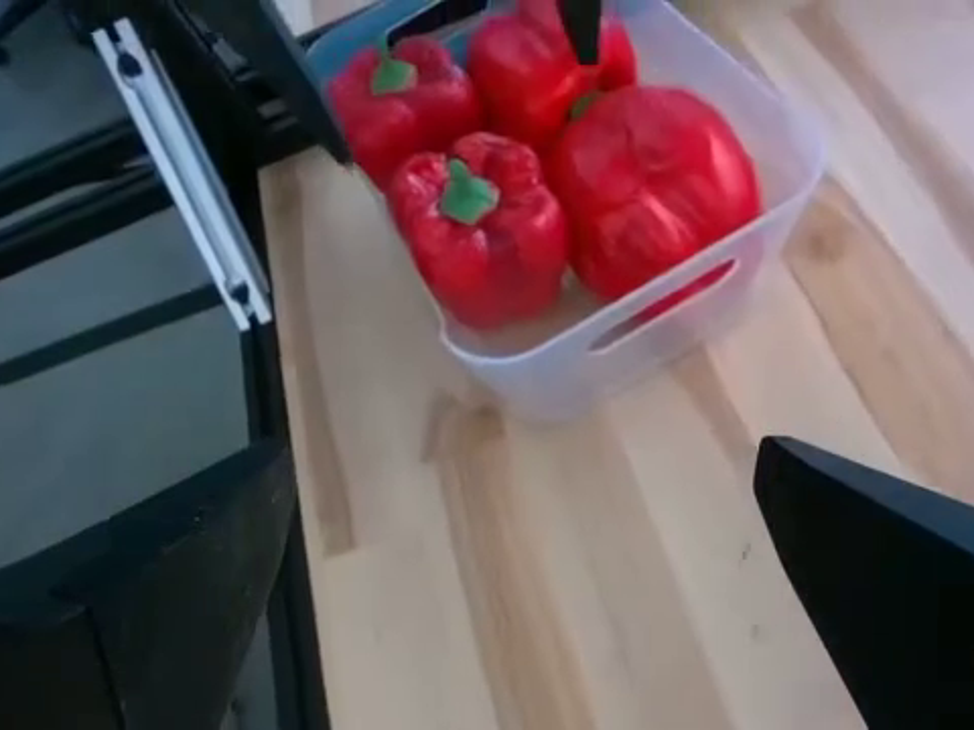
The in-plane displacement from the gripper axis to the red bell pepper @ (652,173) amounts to 5 cm to the right and 4 cm up.
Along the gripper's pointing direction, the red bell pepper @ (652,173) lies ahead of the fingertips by 15 cm.
